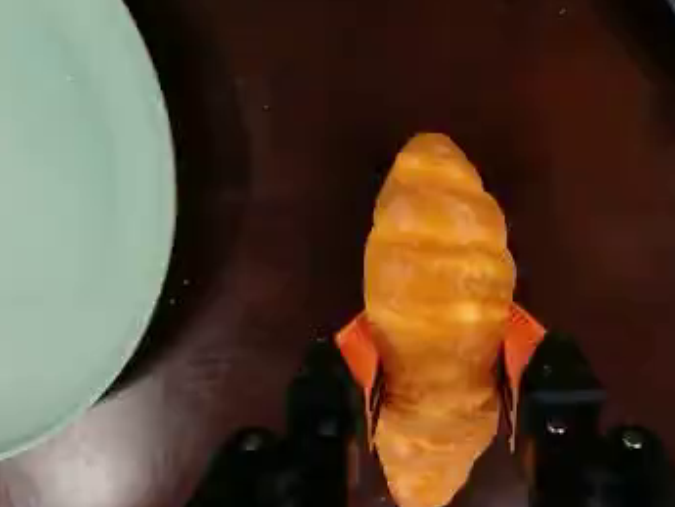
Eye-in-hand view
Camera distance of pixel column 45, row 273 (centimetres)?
22.6 centimetres
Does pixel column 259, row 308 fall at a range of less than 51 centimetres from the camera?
yes
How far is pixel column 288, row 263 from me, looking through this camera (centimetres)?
20.7 centimetres
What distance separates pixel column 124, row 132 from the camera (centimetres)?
20.1 centimetres
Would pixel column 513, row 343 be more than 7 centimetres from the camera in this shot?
yes
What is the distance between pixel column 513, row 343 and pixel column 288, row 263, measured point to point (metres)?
0.100 metres
